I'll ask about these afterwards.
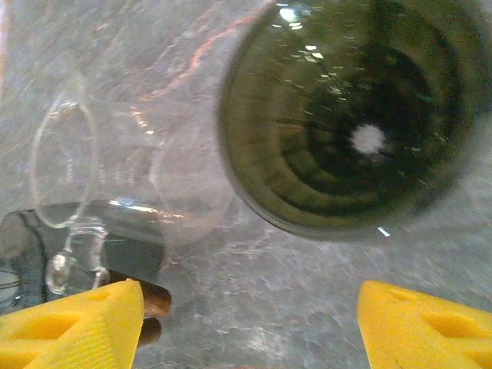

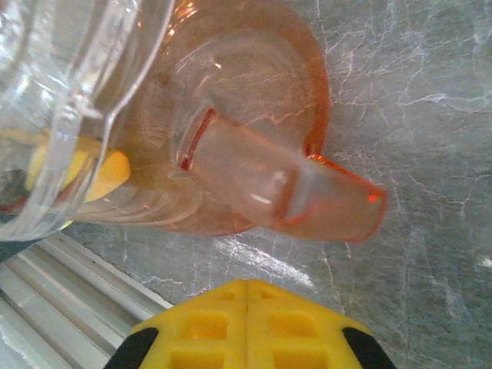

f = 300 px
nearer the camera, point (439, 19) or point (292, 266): point (439, 19)
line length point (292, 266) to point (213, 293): 2 inches
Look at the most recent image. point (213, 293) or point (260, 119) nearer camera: point (213, 293)
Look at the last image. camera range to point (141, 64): 7 inches
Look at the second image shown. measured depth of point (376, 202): 4 inches
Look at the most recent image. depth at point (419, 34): 4 inches
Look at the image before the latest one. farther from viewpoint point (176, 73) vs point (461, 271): point (176, 73)
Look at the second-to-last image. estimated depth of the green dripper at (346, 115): 7 inches
